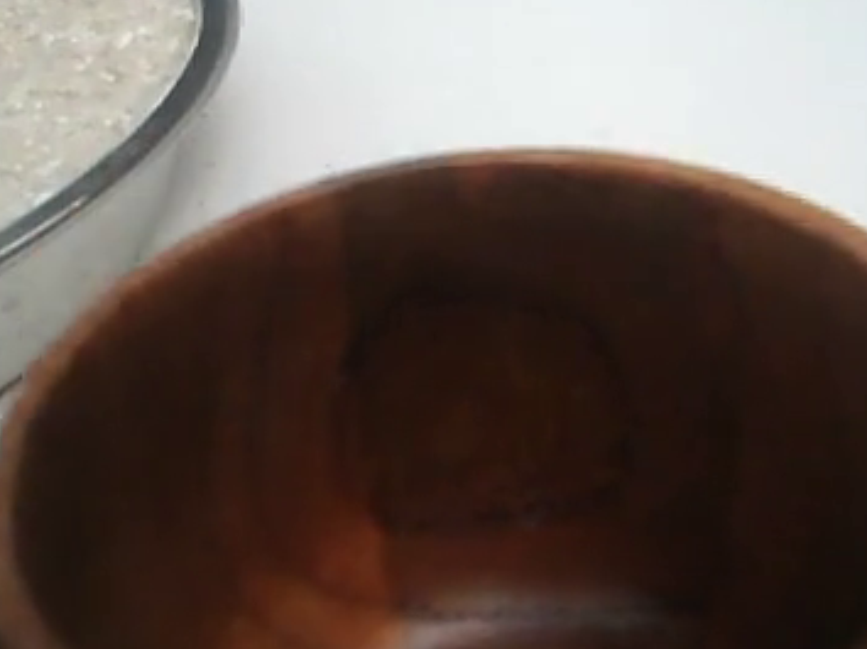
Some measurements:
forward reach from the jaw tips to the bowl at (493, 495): 1.0 cm
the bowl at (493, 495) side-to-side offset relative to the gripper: left: 0.3 cm
